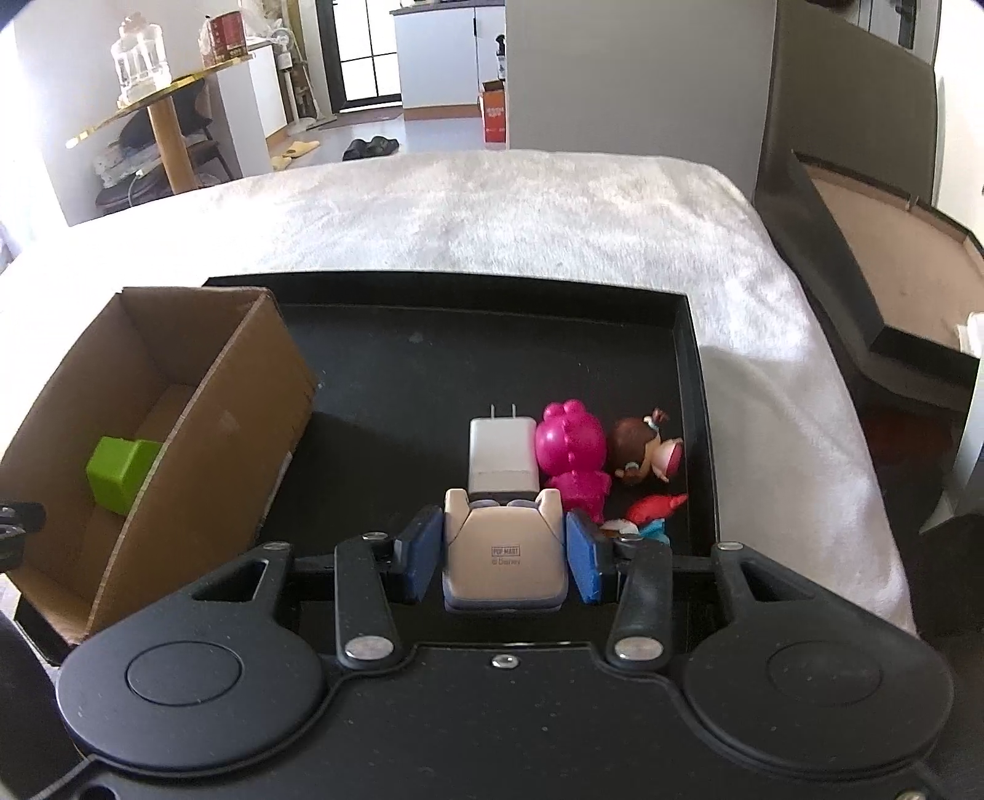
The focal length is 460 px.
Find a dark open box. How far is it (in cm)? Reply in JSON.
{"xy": [861, 247], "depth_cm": 36.2}
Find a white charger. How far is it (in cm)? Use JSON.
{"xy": [502, 453], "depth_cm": 22.6}
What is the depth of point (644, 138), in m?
1.257
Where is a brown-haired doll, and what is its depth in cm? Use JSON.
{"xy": [646, 456], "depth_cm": 21.7}
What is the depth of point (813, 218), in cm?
41.1
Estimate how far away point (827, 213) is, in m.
0.374
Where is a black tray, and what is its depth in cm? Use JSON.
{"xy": [492, 345], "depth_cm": 29.9}
